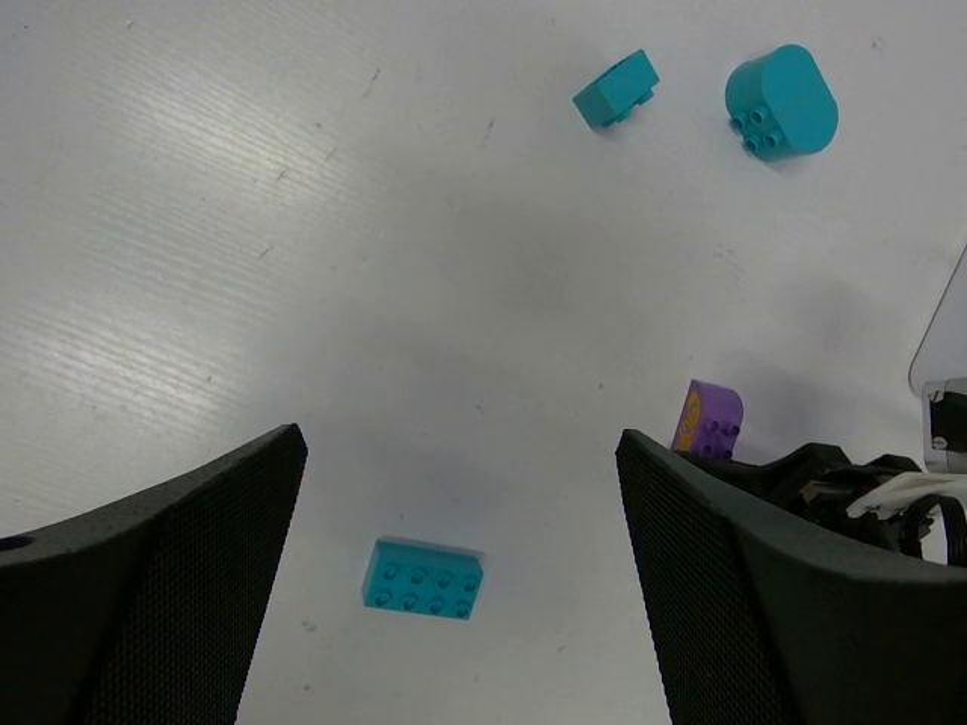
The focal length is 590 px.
(1) How wide does the hand have to open to take the small teal brick near (615, 89)?
Solution: 2.3 cm wide.
(2) What would a ruler say the long teal brick near (425, 577) is, lengthwise?
Solution: 6.5 cm end to end.
(3) Tell me if the long teal brick near (425, 577) would slide into a 8.2 cm opening without touching the sides.
Solution: yes
(4) depth from camera for the small teal brick near (615, 89)
Solution: 29.7 cm or so.
